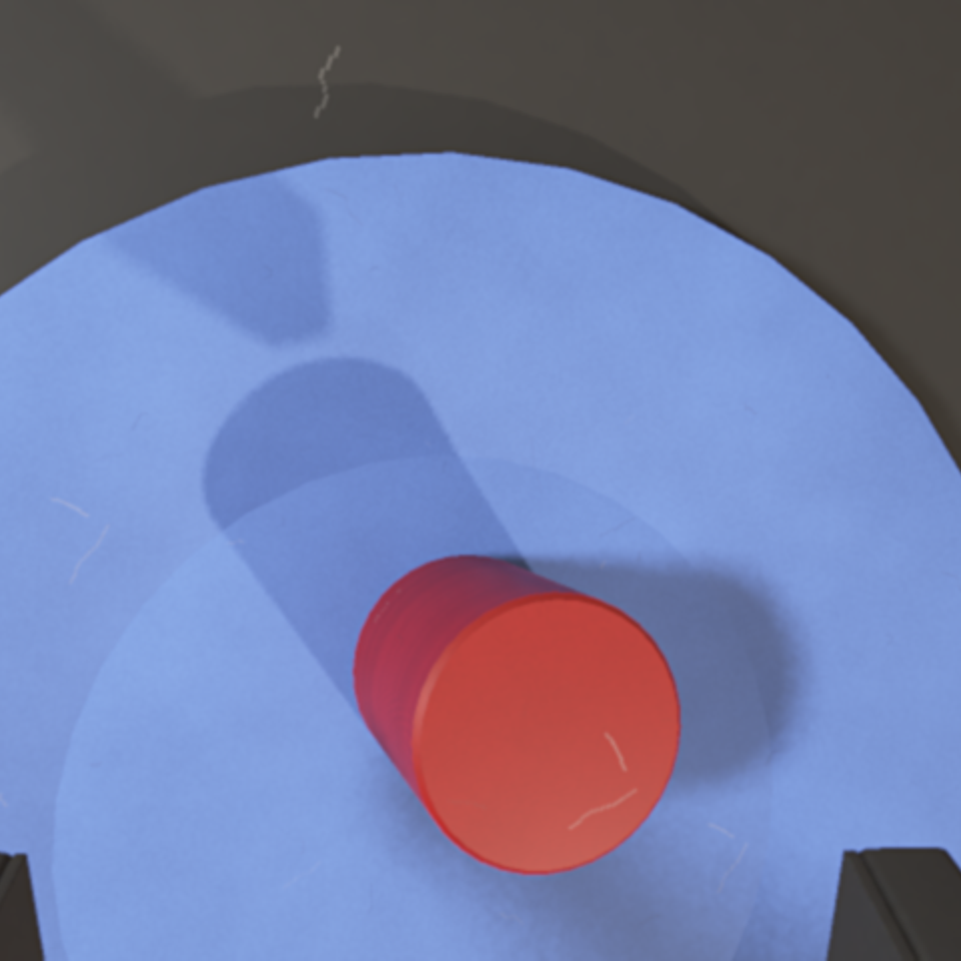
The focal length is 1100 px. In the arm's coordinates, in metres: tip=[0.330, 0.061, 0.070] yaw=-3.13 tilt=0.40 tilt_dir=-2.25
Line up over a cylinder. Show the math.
Cylinder: at (517, 711)
Going straight down, the gripper lands at: (318, 721)
Offset right in the picture ~ 0.021 m
Offset up in the picture ~ 0.012 m
Picture right, in the arm's axes = (cos(yaw), sin(yaw)) = (cos(-3.13), sin(-3.13)) = (-1.000, -0.012)
Picture up, in the arm's axes = (-sin(yaw), cos(yaw)) = (0.012, -1.000)
Move = offset right * picture right + offset up * picture up = 0.021 * (-1.000, -0.012) + 0.012 * (0.012, -1.000) = (-0.021, -0.012) m
Target = tip + move = (0.330, 0.061) + (-0.021, -0.012) = (0.309, 0.049) m
Length of the move = sqrt((-0.021)**2 + (-0.012)**2) = 0.024 m
Lined up before the move (within 0.02 m)? 0.024 >= 0.02, so no
